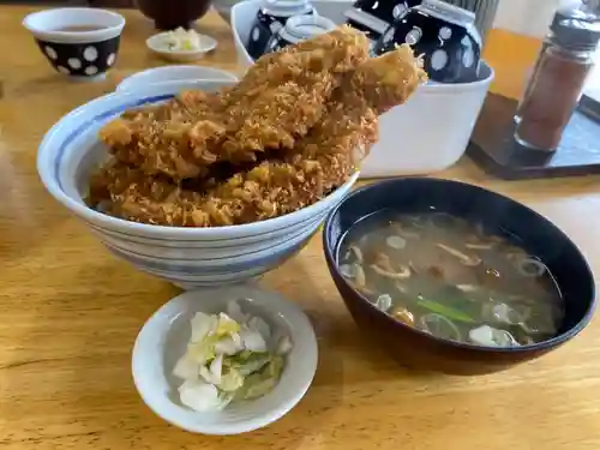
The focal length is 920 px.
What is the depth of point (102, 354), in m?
0.463
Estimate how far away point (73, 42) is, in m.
0.705
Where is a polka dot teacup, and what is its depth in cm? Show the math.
Position in the image: (77, 39)
Opposite edges: (25, 27), (118, 48)
Size in the image = √((118 − 25)² + (48 − 27)²) = 95 px
Actual size ≈ 7.4 cm
Depth = focal length × actual size / size in the image = 920 × 7.4 / 95 = 71.7 cm
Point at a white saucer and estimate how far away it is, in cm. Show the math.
Position in the image: (173, 346)
Opposite edges: (132, 367), (317, 351)
Size in the image = √((317 − 132)² + (367 − 351)²) = 186 px
Actual size ≈ 8.8 cm
Depth = focal length × actual size / size in the image = 920 × 8.8 / 186 = 43.5 cm
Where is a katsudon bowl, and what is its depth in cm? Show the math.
Position in the image: (167, 241)
Opposite edges: (42, 143), (280, 263)
Size in the image = √((280 − 42)² + (263 − 143)²) = 267 px
Actual size ≈ 12.9 cm
Depth = focal length × actual size / size in the image = 920 × 12.9 / 267 = 44.4 cm
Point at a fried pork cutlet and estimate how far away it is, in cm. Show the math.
Position in the image: (275, 174)
Opposite edges: (109, 213), (424, 78)
Size in the image = √((424 − 109)² + (213 − 78)²) = 343 px
Actual size ≈ 17.0 cm
Depth = focal length × actual size / size in the image = 920 × 17.0 / 343 = 45.6 cm
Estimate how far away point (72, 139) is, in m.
0.474
